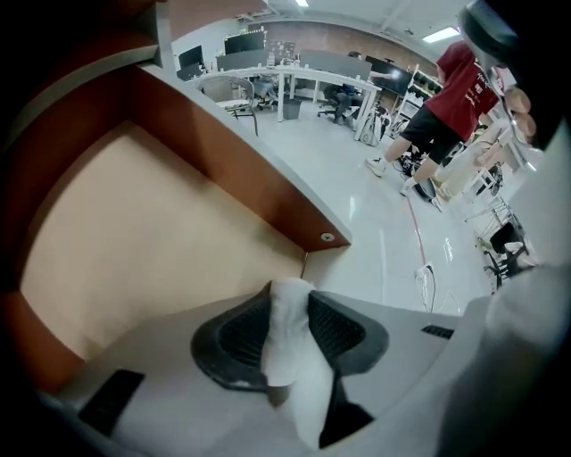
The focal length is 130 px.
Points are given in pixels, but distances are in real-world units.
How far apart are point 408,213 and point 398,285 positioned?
2.134 feet

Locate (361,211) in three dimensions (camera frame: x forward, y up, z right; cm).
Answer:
(85.6, 11.5, 53.0)

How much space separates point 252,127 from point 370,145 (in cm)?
158.1

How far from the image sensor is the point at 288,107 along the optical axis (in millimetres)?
1555

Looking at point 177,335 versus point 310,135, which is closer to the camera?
point 177,335

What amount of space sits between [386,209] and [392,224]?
140mm

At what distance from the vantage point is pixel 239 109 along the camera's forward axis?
784 millimetres

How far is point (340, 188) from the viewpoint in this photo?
95.3 centimetres

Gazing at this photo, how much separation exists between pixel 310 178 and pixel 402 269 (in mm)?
889

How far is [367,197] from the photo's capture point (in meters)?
0.93

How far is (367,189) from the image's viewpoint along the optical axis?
0.98 metres

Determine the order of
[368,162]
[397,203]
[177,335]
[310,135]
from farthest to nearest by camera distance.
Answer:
1. [310,135]
2. [368,162]
3. [397,203]
4. [177,335]

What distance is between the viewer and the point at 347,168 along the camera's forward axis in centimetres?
111.6

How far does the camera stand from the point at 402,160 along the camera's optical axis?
4.066 feet

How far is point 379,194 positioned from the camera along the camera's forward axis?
38.23 inches

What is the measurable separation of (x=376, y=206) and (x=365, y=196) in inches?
4.37

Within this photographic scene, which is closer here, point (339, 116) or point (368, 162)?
point (368, 162)

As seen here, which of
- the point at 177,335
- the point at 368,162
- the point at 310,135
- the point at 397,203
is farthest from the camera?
the point at 310,135

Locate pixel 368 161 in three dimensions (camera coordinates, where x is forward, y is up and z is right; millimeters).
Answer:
(1145, 670, 829)

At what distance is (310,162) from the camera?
109.8cm

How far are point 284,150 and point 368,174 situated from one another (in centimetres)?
84.0

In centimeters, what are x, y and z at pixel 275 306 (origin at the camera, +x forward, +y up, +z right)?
(9.4, -6.0, -0.8)

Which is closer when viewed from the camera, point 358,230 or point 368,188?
point 358,230
